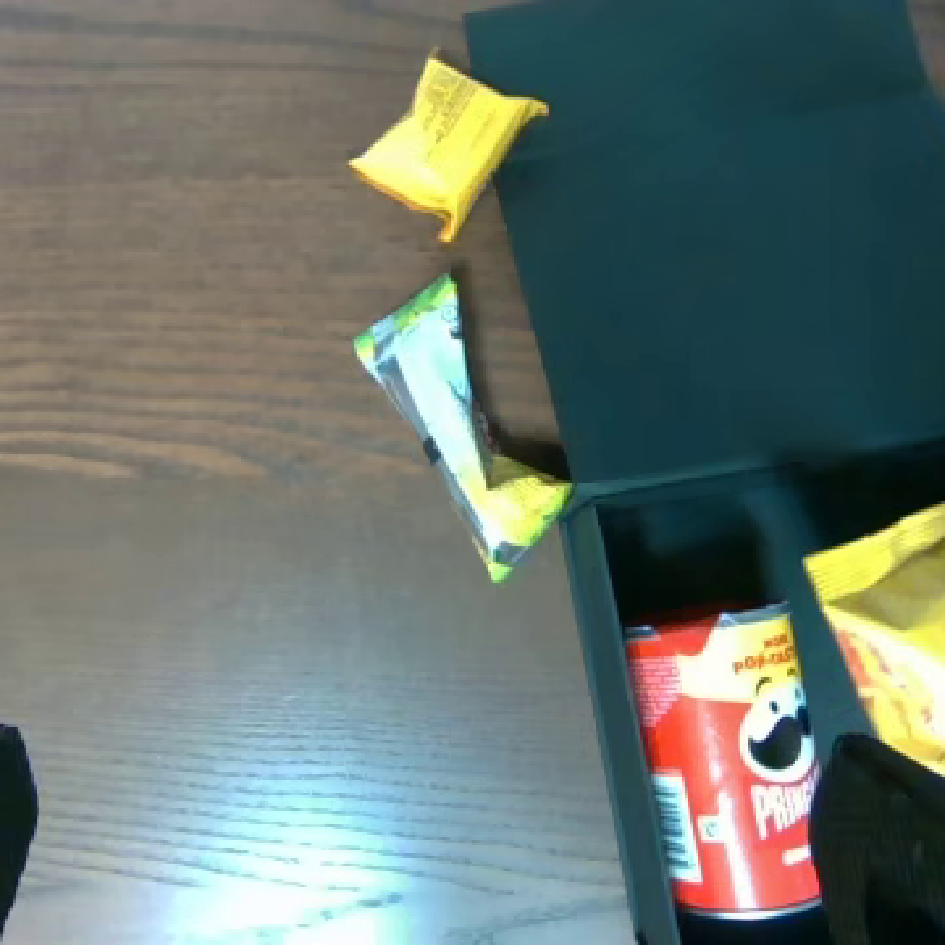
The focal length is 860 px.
Aiming the tool tip at the yellow snack packet seen at x=429, y=161 without moving forward requires 1 centimeter right and 3 centimeters up.
Along the tool axis, the can seen at x=715, y=665 sits beyond the tool tip by 16 centimeters.
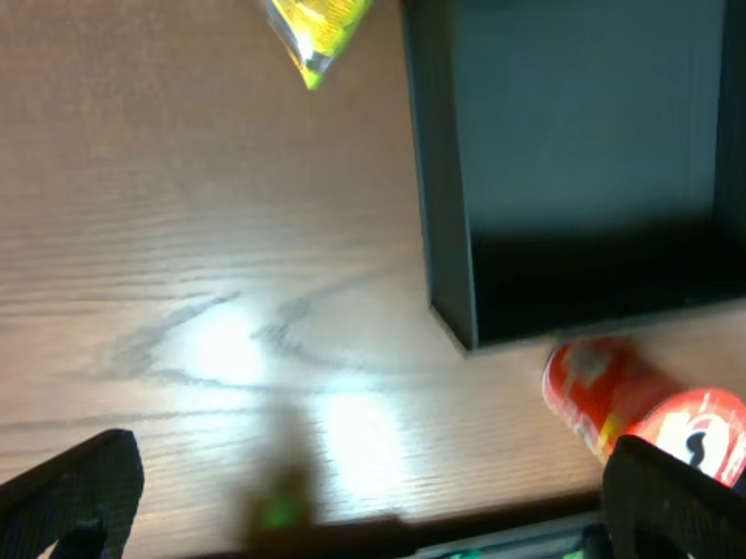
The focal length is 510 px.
Aiming the tool tip at the yellow packet seen at x=314, y=24 without moving forward requires 3 centimeters left and 8 centimeters up.
Along the tool axis, the box seen at x=625, y=118 sits beyond the tool tip by 25 centimeters.
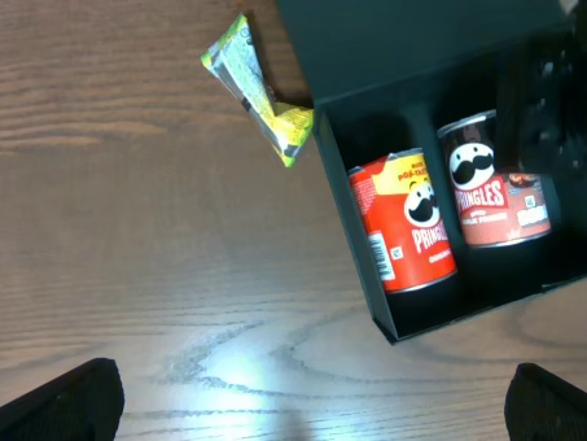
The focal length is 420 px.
Aiming the tool tip at the lid seen at x=369, y=43 without moving forward requires 4 centimeters right and 6 centimeters up.
Along the tool axis, the lid seen at x=369, y=43 sits beyond the tool tip by 28 centimeters.
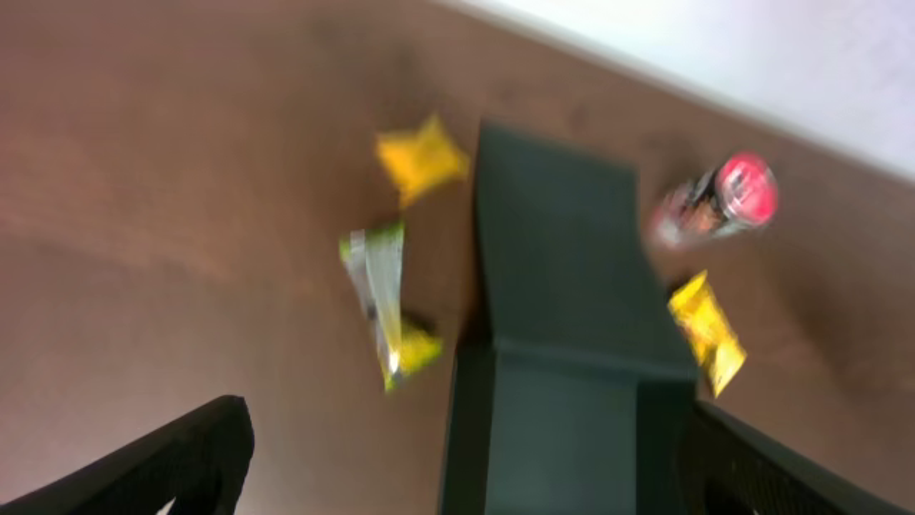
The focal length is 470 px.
Along the tool axis, the red-topped chip can seen at x=722, y=205 sits beyond the tool tip by 36 centimeters.
